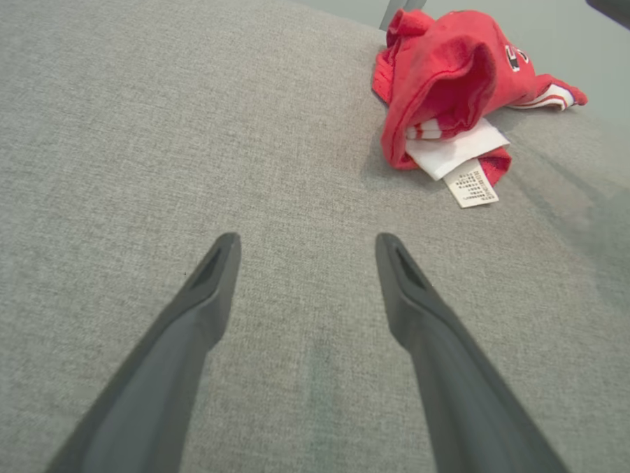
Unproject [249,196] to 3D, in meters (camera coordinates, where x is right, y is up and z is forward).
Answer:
(-0.032, 0.019, 0.163)

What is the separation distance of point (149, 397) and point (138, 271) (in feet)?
0.271

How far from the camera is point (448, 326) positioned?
0.073 meters

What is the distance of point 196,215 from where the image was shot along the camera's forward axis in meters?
0.150

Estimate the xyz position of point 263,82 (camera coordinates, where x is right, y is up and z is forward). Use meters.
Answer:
(-0.034, 0.102, 0.219)

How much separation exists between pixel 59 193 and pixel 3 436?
0.091 meters

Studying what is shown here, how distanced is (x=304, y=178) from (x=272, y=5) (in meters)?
0.236

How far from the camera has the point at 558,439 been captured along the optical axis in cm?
14.8

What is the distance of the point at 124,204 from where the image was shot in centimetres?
14.4

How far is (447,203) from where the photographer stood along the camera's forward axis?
0.655 ft

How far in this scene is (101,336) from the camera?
0.117 metres

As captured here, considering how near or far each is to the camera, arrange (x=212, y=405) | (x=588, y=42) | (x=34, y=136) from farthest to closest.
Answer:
(x=588, y=42), (x=34, y=136), (x=212, y=405)

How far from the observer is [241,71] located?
0.221 m

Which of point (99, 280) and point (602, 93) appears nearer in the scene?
point (99, 280)

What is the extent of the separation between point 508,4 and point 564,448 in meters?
0.770

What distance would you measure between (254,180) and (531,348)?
0.155 metres

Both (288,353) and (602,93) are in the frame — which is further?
(602,93)

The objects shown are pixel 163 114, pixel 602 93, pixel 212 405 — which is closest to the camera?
pixel 212 405

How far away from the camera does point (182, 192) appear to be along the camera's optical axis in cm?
15.4

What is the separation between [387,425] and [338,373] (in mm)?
26

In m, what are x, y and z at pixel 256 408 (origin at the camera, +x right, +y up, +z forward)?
(-0.021, -0.062, 0.122)

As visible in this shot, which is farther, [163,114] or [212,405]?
[163,114]

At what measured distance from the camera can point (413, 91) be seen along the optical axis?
0.159 m
